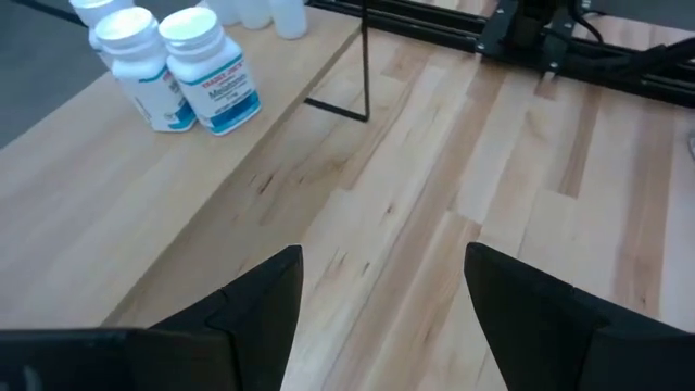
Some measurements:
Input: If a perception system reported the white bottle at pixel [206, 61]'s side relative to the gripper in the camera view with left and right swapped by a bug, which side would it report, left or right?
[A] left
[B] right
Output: [B] right
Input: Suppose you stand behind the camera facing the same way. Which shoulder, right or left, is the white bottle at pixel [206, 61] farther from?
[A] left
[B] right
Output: [B] right
